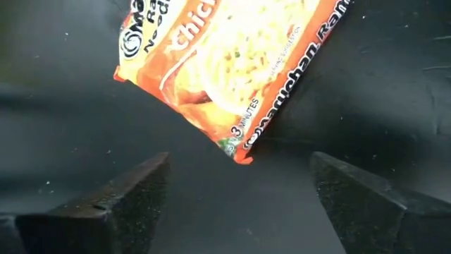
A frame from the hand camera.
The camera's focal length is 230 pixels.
What depth does the camera see the orange Maruchan noodle packet @ (216, 55) at? [cm] Use a full sentence. -> The orange Maruchan noodle packet @ (216, 55) is at a depth of 11.8 centimeters.
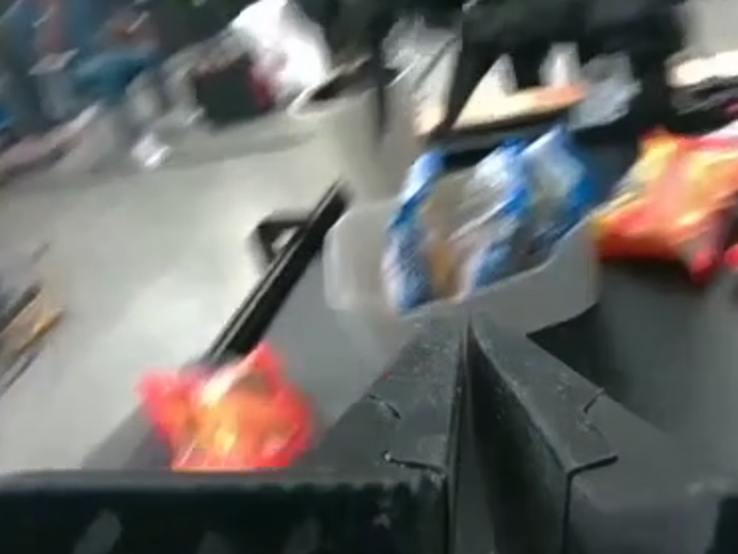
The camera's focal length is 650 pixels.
What depth does the camera see the white bin @ (546, 296) at? [cm] Use a full sentence. -> The white bin @ (546, 296) is at a depth of 46.3 centimeters.
